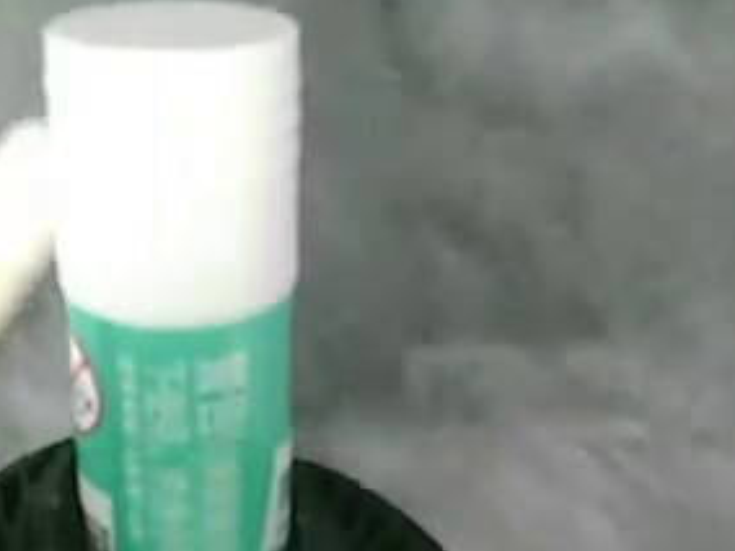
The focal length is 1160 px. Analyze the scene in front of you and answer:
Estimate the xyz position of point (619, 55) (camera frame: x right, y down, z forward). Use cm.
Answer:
(2.7, -2.3, 12.8)

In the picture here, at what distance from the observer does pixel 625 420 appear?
0.465 ft

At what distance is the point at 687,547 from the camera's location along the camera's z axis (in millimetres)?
148

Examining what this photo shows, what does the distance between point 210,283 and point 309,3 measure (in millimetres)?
37

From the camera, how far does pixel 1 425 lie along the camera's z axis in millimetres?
136

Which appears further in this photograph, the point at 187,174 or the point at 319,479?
the point at 319,479

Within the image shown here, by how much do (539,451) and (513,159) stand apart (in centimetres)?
3.6

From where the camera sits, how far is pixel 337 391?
138mm

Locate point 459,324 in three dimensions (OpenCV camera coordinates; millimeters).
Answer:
(11, 6, 136)

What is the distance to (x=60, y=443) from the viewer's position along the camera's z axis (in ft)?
0.434

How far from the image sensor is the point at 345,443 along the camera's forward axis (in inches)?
5.52

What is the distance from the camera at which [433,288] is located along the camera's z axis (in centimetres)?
13.4

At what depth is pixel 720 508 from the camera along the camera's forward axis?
147mm

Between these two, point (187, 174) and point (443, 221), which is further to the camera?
point (443, 221)

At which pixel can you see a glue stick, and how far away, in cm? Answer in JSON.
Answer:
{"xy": [177, 197], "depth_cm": 9.7}

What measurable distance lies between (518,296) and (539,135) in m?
0.019

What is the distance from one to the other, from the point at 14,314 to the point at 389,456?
1.88 inches
